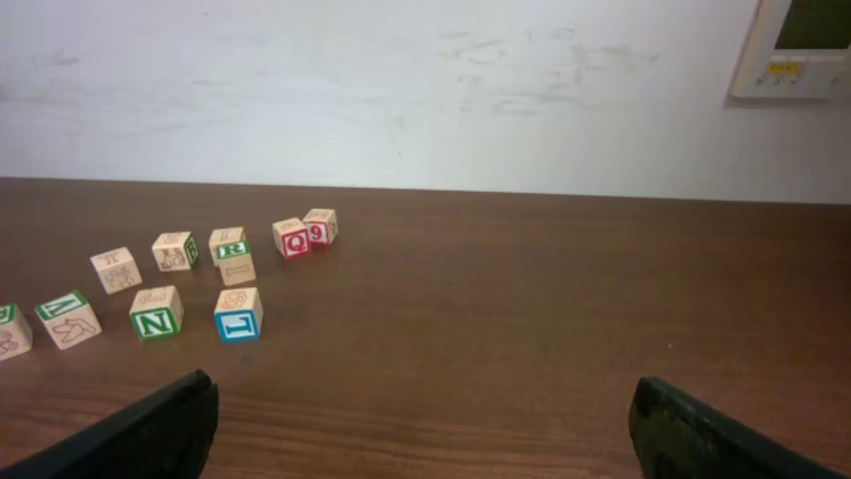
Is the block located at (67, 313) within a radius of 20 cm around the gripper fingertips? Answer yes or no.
no
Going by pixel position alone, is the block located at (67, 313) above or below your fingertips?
above
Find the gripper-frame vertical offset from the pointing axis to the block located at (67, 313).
12.4 cm down
